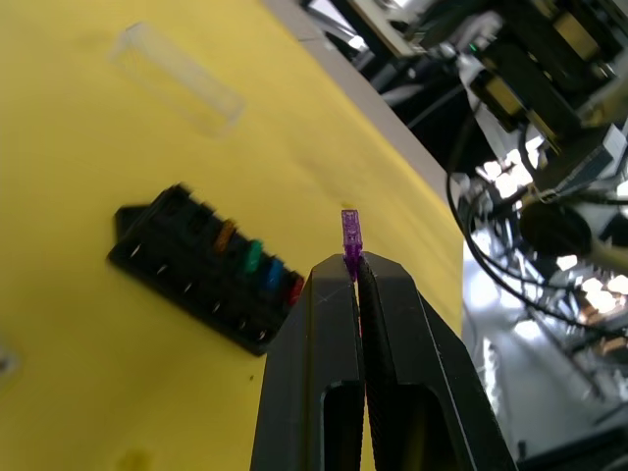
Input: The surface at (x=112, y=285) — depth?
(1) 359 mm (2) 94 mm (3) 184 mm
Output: 3
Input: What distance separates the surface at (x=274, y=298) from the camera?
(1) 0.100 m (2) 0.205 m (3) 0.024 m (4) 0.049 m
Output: 2
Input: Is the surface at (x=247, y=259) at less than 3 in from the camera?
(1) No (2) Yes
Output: 1
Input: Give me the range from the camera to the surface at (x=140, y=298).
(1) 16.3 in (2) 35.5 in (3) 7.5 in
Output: 3
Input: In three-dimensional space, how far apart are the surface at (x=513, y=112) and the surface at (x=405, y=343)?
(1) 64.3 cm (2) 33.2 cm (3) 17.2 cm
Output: 3
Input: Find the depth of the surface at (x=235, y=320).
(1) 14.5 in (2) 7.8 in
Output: 2
